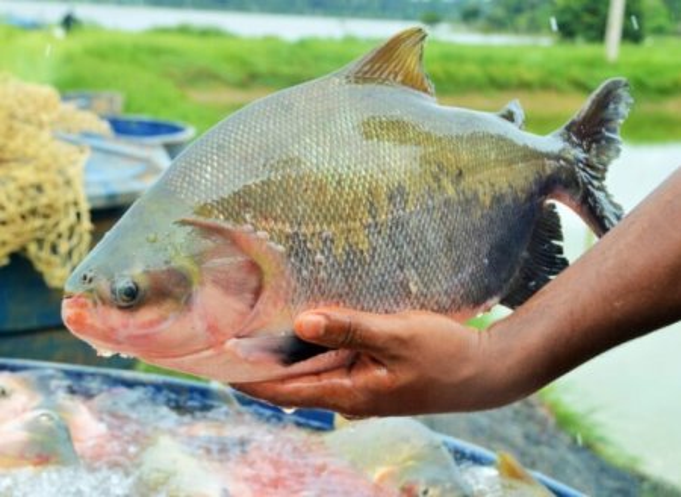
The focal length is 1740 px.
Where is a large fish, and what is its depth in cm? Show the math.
Pixel: (341, 220)
Edge pixels: (64, 302), (618, 134)
Span in the image = √((618 - 64)² + (302 - 134)²) = 579 px
True span ≈ 38.0 cm
Distance = focal length · true span / span in the image = 1740 · 38.0 / 579 = 114.2 cm
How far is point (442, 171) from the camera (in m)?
1.19
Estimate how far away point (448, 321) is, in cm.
115.8
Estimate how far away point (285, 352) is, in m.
1.11
